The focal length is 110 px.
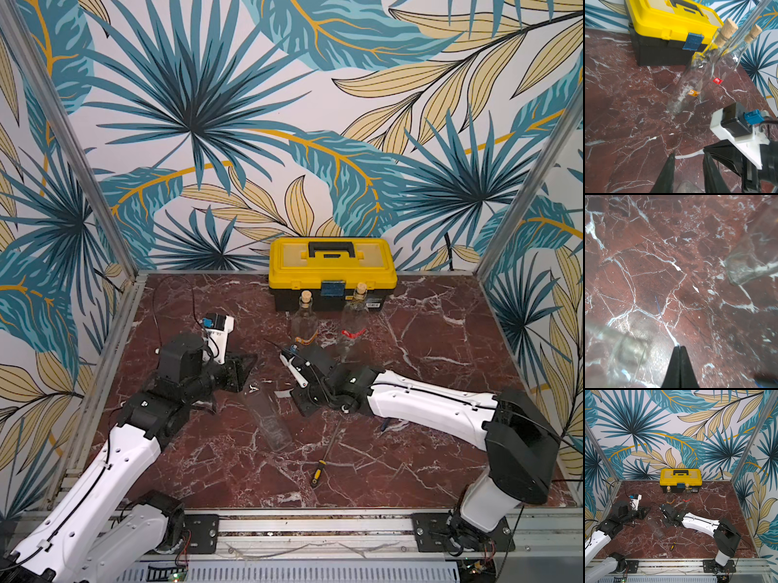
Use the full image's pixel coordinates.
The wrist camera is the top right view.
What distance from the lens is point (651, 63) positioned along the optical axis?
15.84 inches

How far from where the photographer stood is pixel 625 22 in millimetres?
451

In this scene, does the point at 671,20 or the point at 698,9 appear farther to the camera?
the point at 698,9

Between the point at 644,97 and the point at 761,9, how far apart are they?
82.5 cm

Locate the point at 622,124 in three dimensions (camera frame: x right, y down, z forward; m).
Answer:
(-0.151, 0.069, 0.293)

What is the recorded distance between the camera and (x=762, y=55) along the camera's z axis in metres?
0.654

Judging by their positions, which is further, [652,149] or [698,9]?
[698,9]

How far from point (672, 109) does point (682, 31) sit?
0.732 feet

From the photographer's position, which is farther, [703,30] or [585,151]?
[703,30]

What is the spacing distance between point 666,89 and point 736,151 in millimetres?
287

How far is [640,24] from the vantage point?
0.264 meters

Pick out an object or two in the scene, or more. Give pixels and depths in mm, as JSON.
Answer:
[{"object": "pale label strip", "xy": [682, 157], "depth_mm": 309}]

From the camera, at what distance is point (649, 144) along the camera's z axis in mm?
294

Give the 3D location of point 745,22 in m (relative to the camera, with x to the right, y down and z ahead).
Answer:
(0.431, -0.463, 0.688)

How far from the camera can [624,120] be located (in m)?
0.300

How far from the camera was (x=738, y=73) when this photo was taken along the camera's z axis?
662 mm

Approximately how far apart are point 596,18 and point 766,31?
33.54 inches

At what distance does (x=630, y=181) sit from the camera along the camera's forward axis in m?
0.246
